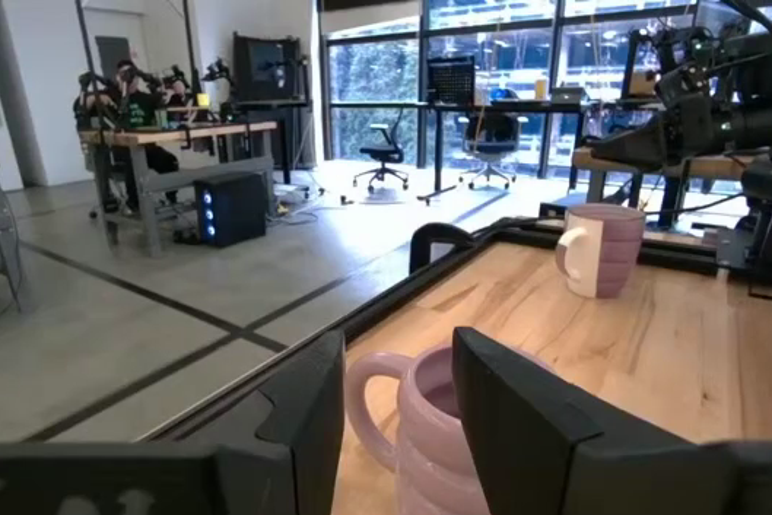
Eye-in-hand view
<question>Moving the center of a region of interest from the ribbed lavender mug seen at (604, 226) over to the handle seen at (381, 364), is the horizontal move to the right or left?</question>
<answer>left</answer>
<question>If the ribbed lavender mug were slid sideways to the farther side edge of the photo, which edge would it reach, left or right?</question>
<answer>left</answer>
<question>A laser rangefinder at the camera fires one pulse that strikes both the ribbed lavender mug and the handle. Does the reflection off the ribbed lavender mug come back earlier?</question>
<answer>no</answer>
